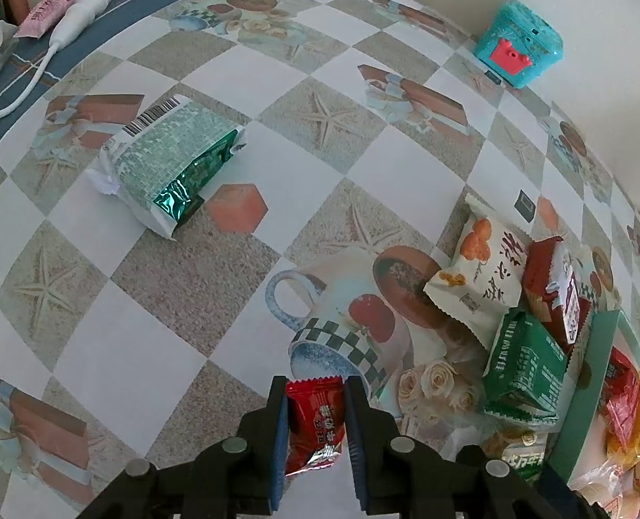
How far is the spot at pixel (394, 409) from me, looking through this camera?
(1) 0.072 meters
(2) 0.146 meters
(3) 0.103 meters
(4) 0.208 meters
(2) 0.146 meters
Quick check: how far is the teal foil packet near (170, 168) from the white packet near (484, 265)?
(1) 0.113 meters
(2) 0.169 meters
(2) 0.169 meters
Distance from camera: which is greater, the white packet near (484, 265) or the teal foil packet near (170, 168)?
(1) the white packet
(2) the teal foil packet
(1) the white packet
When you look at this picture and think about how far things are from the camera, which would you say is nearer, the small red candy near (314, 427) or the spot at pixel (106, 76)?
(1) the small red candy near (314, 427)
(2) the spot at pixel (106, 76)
(1) the small red candy near (314, 427)
